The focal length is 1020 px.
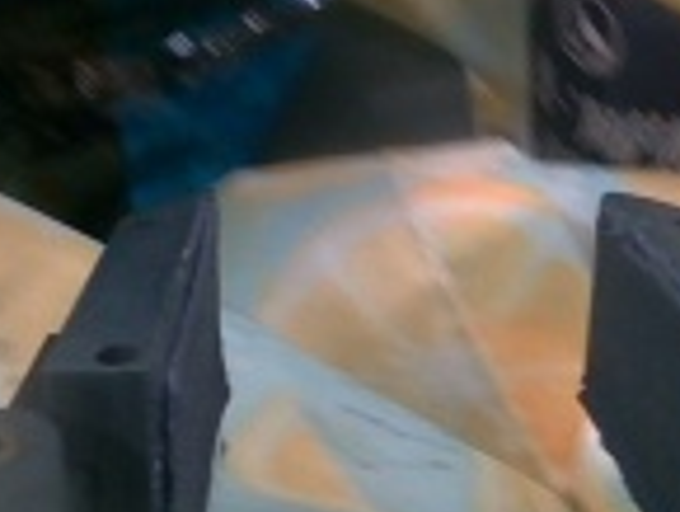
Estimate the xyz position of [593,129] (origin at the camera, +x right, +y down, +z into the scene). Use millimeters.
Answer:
(36, -18, 147)

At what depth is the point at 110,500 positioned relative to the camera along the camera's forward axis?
72mm

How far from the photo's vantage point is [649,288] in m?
0.088

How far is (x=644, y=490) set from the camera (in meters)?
0.091

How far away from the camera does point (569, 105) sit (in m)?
0.149

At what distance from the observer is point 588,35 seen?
0.458 ft

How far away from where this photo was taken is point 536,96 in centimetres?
16.0

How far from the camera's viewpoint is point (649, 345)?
88mm

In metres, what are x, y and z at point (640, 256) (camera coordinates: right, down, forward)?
(0.026, 0.000, 0.091)

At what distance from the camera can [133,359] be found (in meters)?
0.072

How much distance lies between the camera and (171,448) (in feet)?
0.240

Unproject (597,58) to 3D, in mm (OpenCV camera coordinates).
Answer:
(36, -27, 141)
